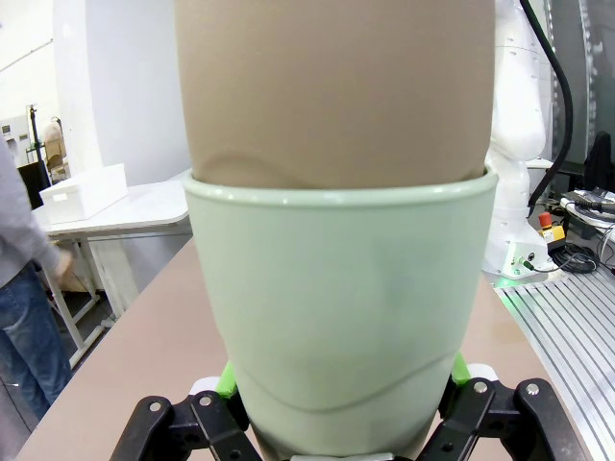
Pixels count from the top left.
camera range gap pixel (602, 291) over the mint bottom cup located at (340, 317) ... 572 mm
